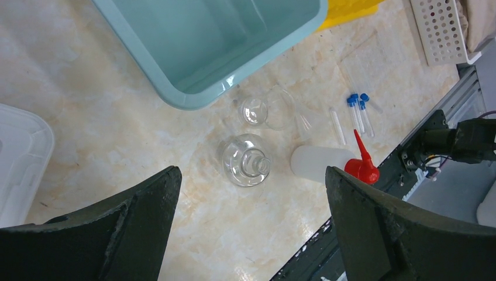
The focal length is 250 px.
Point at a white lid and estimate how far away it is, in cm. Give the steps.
Location: (26, 134)
Endpoints: (27, 112), (27, 214)
Apparent size = 214 - 112 = 102 px
Real size ~ 11.3 cm
Distance from the camera = focal length * real size / apparent size = 250 * 11.3 / 102 = 27.7 cm
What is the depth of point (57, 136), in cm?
29.4
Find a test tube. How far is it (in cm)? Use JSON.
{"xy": [364, 96], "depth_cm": 49.5}
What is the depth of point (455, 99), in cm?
68.2
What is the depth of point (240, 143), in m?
0.400
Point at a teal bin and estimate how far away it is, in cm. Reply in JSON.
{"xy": [200, 43], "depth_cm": 36.1}
